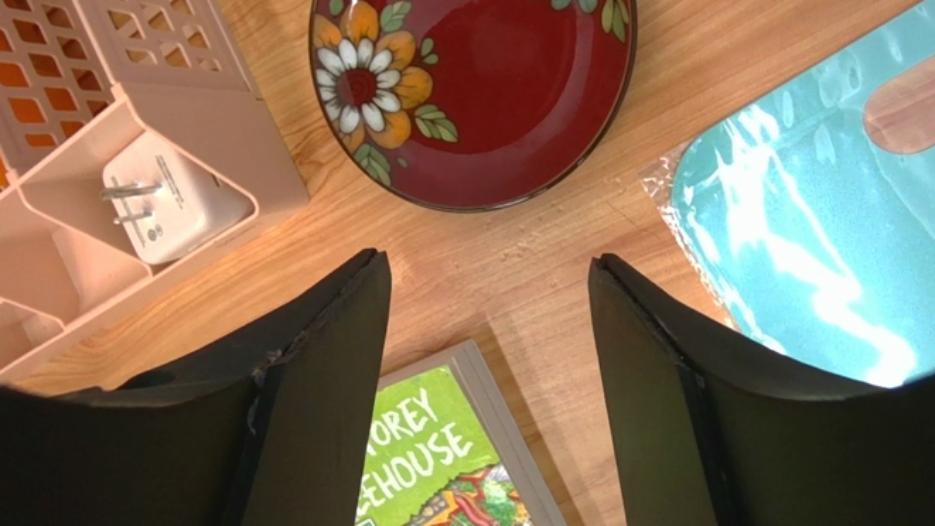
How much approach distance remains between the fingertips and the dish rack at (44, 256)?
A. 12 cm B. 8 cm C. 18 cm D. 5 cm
A
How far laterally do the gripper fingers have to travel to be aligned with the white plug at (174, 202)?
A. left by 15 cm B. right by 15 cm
A
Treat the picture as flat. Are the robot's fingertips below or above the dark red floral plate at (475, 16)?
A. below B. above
A
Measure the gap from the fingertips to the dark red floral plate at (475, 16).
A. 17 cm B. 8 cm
A
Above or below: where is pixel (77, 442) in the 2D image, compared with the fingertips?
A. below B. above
A
